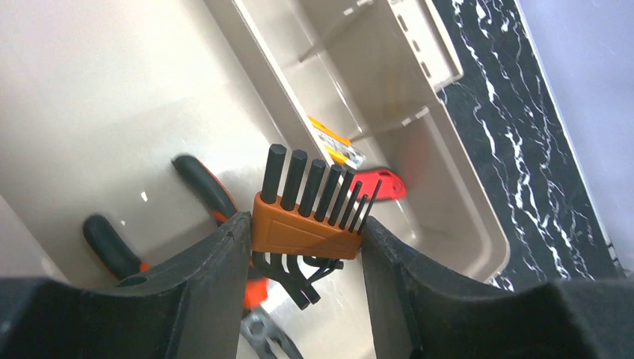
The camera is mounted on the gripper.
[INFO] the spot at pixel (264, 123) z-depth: 19.8 cm.
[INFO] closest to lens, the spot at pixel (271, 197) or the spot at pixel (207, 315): The spot at pixel (207, 315).
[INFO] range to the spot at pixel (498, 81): 45.4 cm.
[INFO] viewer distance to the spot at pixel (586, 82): 50.0 cm.
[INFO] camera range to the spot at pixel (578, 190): 51.2 cm.
